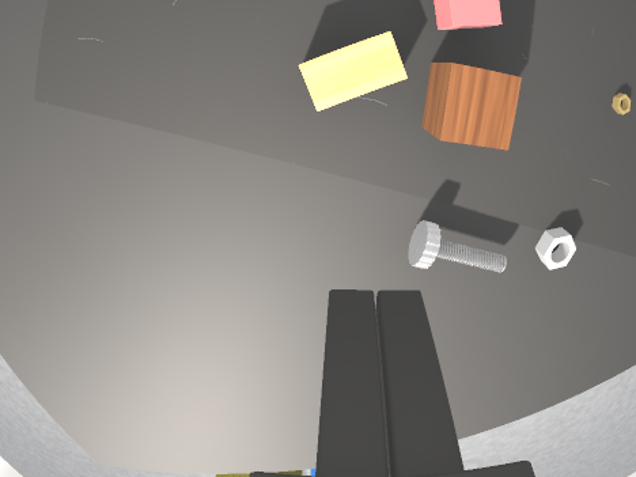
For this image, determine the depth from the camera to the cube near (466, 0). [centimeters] Approximately 14.5 cm
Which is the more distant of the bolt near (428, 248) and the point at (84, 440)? The point at (84, 440)
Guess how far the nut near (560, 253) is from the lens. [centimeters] Approximately 23.3 cm
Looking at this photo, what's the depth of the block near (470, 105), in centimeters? Approximately 16.0 cm
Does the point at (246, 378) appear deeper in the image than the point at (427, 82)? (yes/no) Yes
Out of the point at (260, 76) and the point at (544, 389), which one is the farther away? The point at (544, 389)
